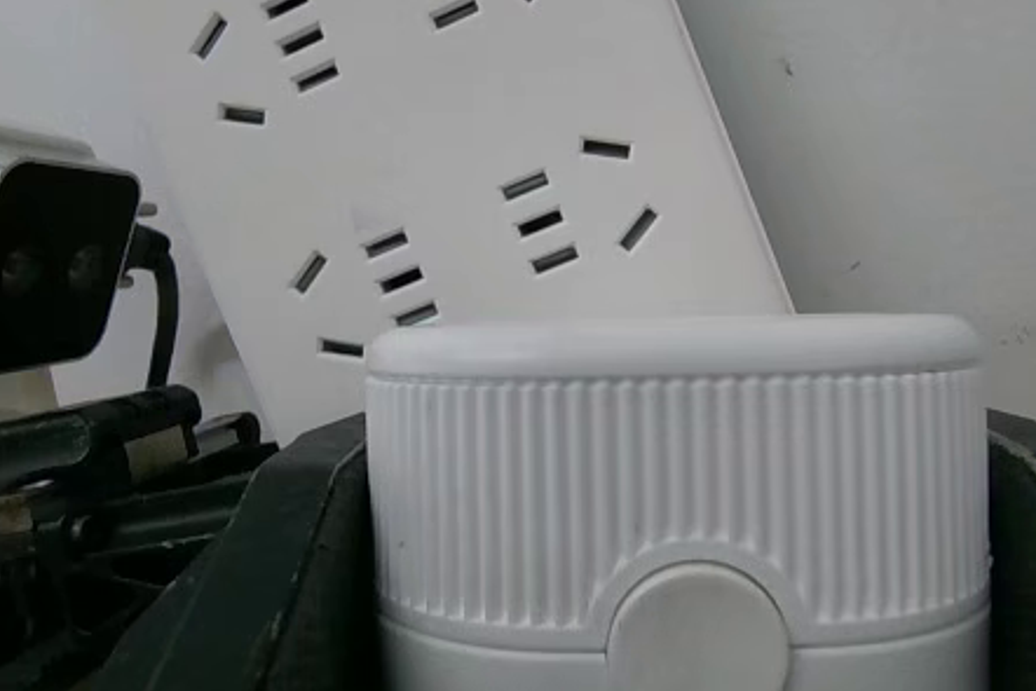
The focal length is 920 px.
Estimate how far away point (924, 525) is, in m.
0.073
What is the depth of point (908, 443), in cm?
7.3
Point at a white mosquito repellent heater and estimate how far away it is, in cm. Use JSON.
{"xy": [685, 570], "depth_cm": 7.0}
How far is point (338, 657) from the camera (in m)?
0.072
